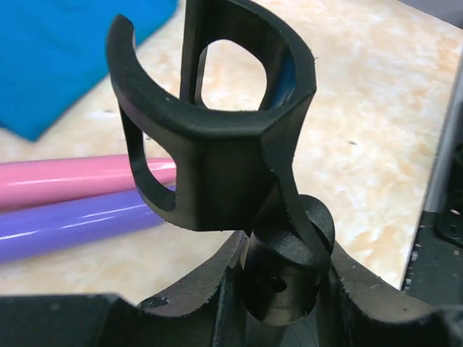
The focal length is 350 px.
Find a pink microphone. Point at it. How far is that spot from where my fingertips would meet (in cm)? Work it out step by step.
Where the fingertips would meet: pixel (282, 236), depth ≈ 14.9 cm
Pink microphone: pixel (6, 185), depth ≈ 23.7 cm
Forward = object depth - fingertip depth = 23.7 - 14.9 = 8.8 cm
Right of the fingertips ≈ -19.1 cm
Down from the fingertips ≈ -2.3 cm
Total distance = √(forward² + right² + down²) = √(8.8² + (-19.1)² + (-2.3)²) = 21.2 cm
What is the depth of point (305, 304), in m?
0.107
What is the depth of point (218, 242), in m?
0.277
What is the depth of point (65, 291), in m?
0.241
